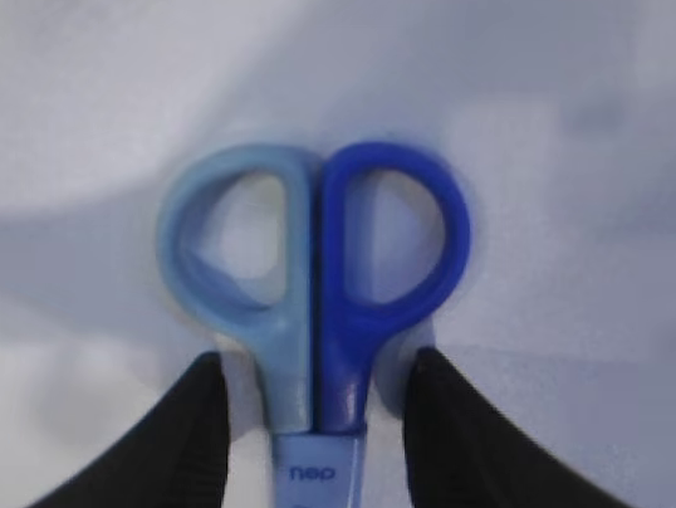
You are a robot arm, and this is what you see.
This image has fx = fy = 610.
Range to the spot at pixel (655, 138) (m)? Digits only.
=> 0.105
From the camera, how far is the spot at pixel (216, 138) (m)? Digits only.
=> 0.102
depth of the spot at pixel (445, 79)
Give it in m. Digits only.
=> 0.100
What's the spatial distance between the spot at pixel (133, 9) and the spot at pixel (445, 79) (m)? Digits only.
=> 0.050
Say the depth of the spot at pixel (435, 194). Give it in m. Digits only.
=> 0.105
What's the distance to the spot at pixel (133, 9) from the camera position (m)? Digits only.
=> 0.094
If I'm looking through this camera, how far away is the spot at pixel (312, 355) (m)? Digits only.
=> 0.112
